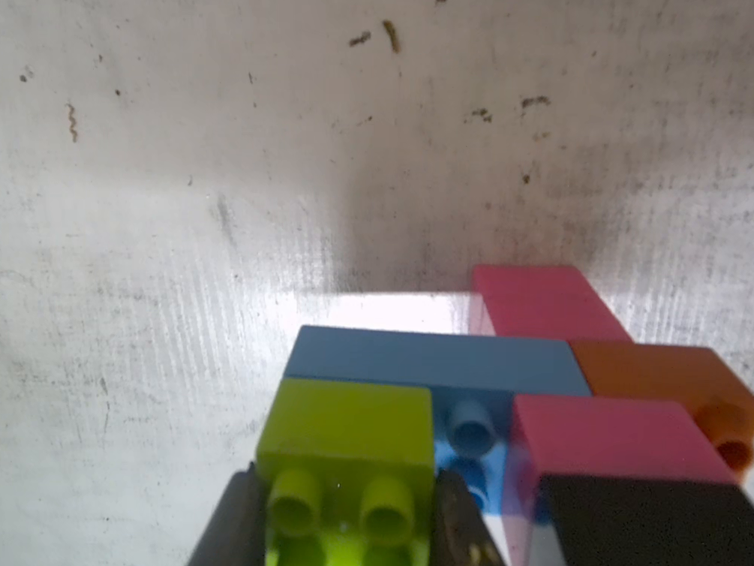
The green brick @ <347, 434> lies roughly 15 mm from the fingertips.
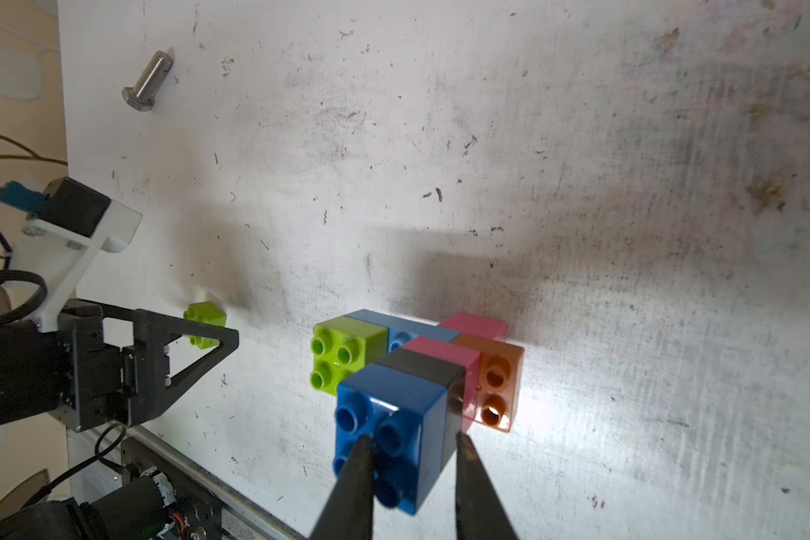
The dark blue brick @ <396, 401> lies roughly 16 mm from the fingertips.
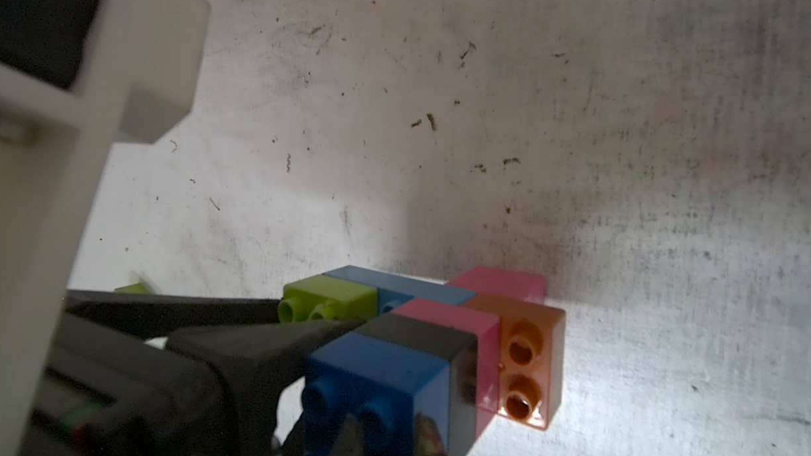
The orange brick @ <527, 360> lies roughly 63 mm from the fingertips.
